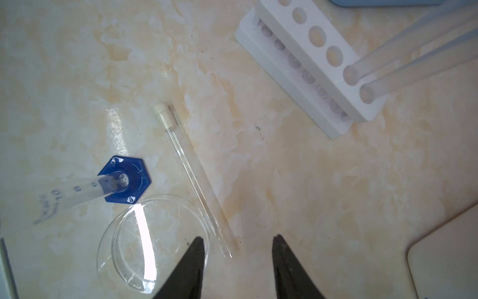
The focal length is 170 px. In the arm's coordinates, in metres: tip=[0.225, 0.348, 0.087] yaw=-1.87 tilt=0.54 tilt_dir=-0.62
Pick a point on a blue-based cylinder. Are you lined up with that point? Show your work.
Blue-based cylinder: pixel (123, 180)
Going straight down, the gripper lands at: (221, 205)
Gap right in the picture ≈ -0.087 m
Gap up in the picture ≈ 0.028 m
Picture right, in the arm's axes = (cos(yaw), sin(yaw)) = (cos(-1.87), sin(-1.87)) = (-0.295, -0.956)
Picture up, in the arm's axes = (-sin(yaw), cos(yaw)) = (0.956, -0.295)
Move = gap right × picture right + gap up × picture up = -0.087 × (-0.295, -0.956) + 0.028 × (0.956, -0.295) = (0.052, 0.075) m
Target = tip + move = (0.225, 0.348) + (0.052, 0.075) = (0.277, 0.423) m
Distance to move = √(0.052² + 0.075²) = 0.091 m
Lined up (within 0.02 m)? 0.091 ≥ 0.02, so no
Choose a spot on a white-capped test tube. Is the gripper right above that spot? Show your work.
White-capped test tube: pixel (191, 176)
Going straight down, the gripper lands at: (221, 205)
Gap right in the picture ≈ -0.031 m
Gap up in the picture ≈ 0.029 m
Picture right, in the arm's axes = (cos(yaw), sin(yaw)) = (cos(-1.87), sin(-1.87)) = (-0.295, -0.956)
Picture up, in the arm's axes = (-sin(yaw), cos(yaw)) = (0.956, -0.295)
Move = gap right × picture right + gap up × picture up = -0.031 × (-0.295, -0.956) + 0.029 × (0.956, -0.295) = (0.037, 0.021) m
Target = tip + move = (0.225, 0.348) + (0.037, 0.021) = (0.262, 0.369) m
Distance to move = √(0.037² + 0.021²) = 0.043 m
Lined up (within 0.02 m)? 0.043 ≥ 0.02, so no
